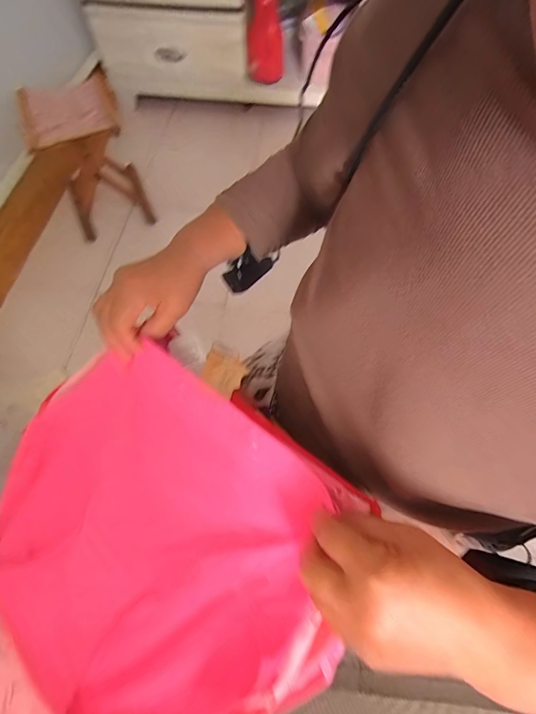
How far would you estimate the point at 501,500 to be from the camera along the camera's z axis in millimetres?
234

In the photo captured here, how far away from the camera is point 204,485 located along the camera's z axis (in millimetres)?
301

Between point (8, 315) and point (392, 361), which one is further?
point (8, 315)

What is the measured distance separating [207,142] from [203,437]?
1.412m

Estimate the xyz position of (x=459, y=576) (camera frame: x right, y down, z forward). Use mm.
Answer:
(116, 133, 206)

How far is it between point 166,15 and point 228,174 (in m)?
0.535

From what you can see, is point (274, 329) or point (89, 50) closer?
point (274, 329)

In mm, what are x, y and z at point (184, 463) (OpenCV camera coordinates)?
(-76, 97, 309)

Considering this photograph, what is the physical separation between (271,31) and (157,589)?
1.723m

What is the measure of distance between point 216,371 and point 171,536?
158mm

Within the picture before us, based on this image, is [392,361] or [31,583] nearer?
[392,361]

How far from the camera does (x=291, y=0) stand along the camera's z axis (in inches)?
54.58

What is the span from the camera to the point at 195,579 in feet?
0.910

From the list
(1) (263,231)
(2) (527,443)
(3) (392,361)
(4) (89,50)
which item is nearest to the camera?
(2) (527,443)

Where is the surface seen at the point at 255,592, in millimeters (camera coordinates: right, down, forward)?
(-10, 187, 269)

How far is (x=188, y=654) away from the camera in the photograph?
25.1cm

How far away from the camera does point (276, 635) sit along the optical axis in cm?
24.9

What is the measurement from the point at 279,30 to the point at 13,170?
1084 mm

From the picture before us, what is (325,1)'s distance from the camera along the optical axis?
145.3 centimetres

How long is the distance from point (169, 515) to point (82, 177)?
1.266m

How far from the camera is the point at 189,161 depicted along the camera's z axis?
4.444 ft

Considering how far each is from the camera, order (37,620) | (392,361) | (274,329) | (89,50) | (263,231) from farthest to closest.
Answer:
1. (89,50)
2. (274,329)
3. (263,231)
4. (37,620)
5. (392,361)

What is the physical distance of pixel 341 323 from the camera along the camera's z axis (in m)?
0.265
